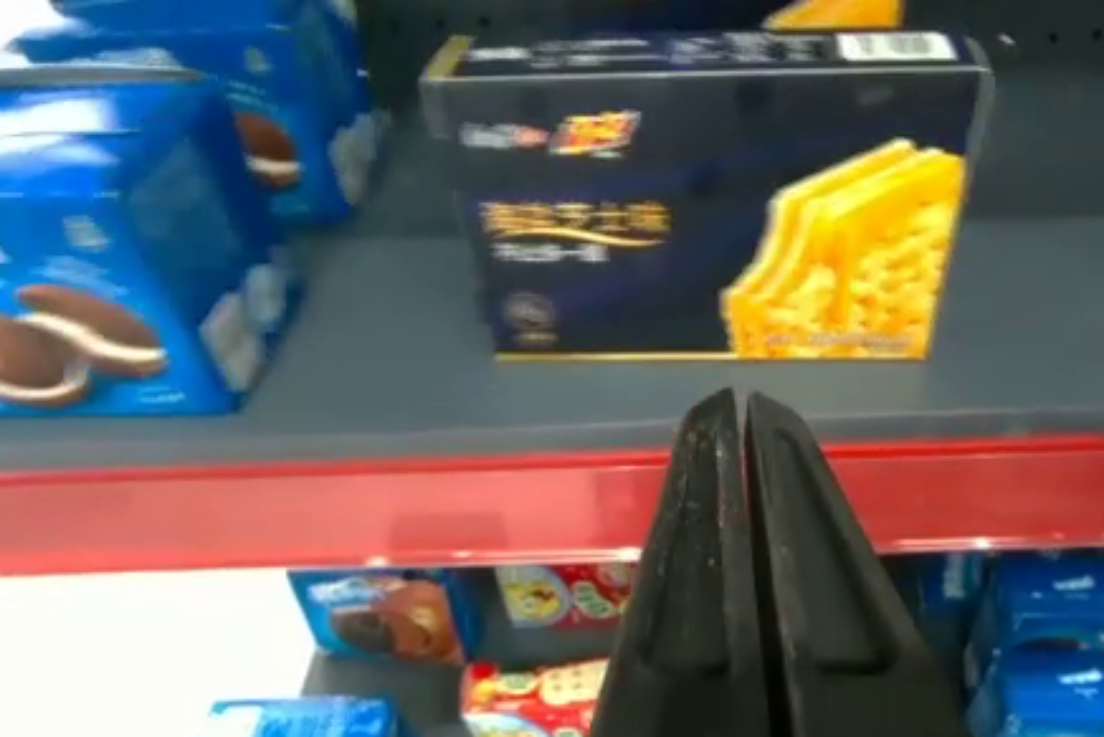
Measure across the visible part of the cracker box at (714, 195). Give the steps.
Real size ≈ 14.8 cm
Opposite edges: (457, 195), (963, 195)
Apparent size = 963 - 457 = 506 px
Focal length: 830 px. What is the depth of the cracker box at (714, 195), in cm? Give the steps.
Depth = focal length * real size / apparent size = 830 * 14.8 / 506 = 24.3 cm
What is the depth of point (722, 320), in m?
0.272
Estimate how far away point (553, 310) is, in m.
0.271
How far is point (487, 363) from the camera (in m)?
0.283
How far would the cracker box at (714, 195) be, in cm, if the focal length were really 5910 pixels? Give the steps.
Depth = focal length * real size / apparent size = 5910 * 14.8 / 506 = 172.9 cm
